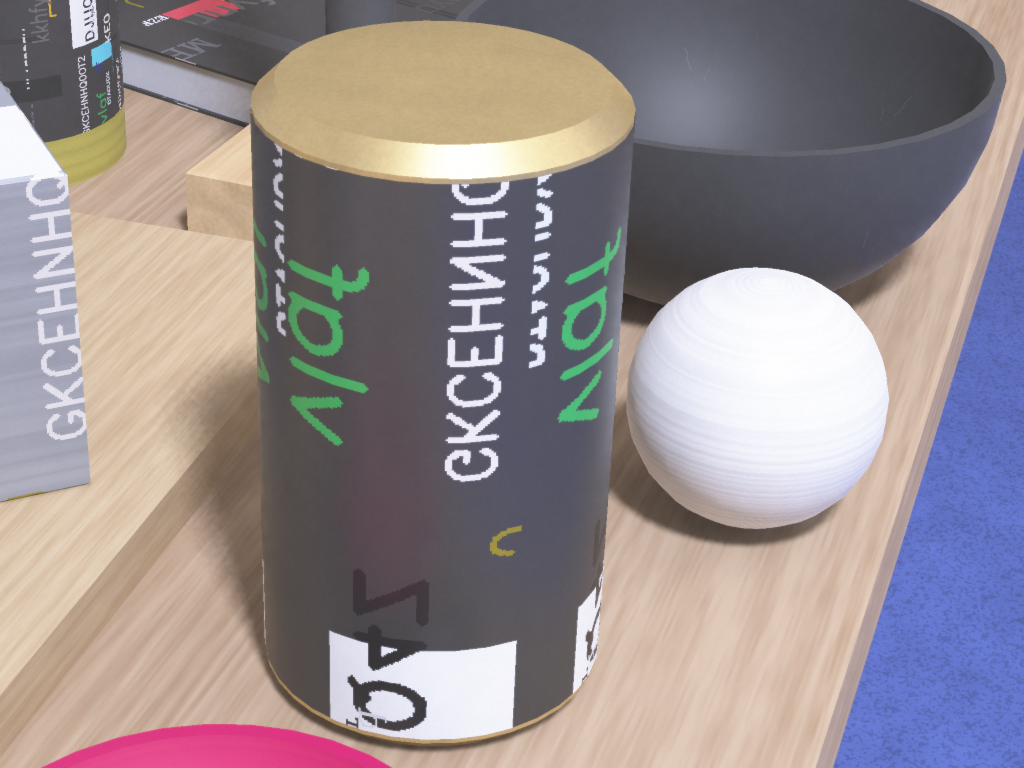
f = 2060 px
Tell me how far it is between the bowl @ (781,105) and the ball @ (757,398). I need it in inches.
8.2
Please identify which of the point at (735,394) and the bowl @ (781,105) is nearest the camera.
point at (735,394)
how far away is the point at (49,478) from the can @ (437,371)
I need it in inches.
4.9
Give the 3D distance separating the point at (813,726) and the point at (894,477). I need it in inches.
3.8
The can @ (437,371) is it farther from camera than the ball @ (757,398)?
nope
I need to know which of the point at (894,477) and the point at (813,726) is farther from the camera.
point at (894,477)
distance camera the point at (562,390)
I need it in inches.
13.9
